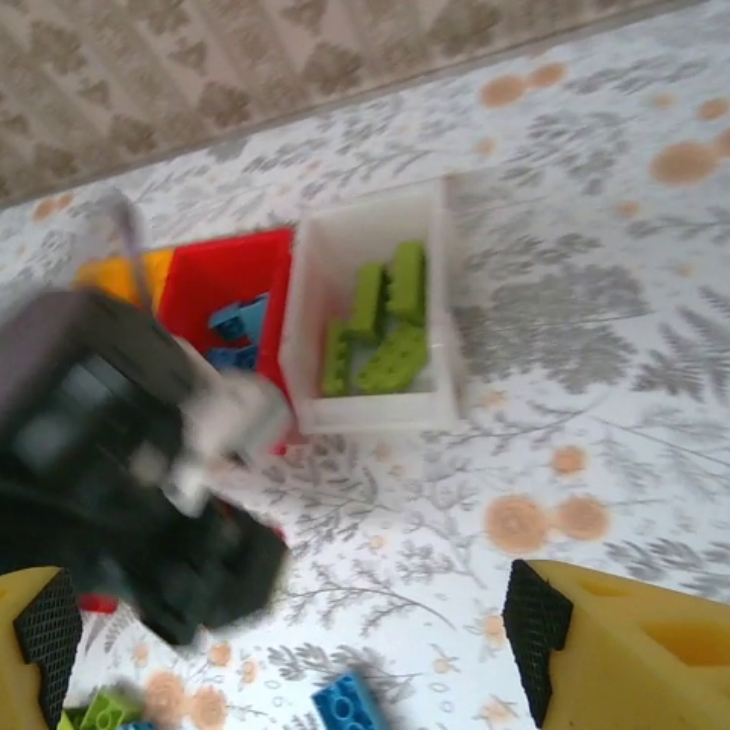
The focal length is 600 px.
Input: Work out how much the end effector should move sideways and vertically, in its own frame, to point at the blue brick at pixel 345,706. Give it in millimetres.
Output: right by 39 mm / down by 283 mm
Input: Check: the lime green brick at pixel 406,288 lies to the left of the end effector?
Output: no
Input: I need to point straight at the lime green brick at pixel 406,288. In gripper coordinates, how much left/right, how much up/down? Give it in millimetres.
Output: right by 99 mm / down by 72 mm
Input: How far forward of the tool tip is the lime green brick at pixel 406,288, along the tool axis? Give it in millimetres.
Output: about 381 mm
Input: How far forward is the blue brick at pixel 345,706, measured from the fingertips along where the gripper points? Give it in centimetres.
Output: about 17.8 cm
